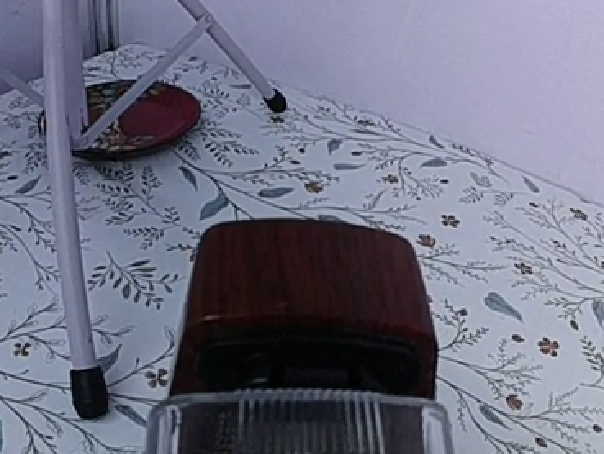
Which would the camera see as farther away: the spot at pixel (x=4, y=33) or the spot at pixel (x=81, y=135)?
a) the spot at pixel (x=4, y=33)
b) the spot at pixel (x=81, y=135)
a
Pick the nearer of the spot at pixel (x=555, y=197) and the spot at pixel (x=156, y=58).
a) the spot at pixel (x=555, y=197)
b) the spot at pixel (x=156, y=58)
a
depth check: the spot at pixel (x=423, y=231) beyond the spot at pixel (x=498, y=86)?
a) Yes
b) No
b
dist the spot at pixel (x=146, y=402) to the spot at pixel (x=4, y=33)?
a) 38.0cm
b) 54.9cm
b
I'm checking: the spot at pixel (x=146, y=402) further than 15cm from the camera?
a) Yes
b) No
a
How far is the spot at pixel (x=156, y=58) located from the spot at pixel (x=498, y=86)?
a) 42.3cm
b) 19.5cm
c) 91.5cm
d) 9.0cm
a
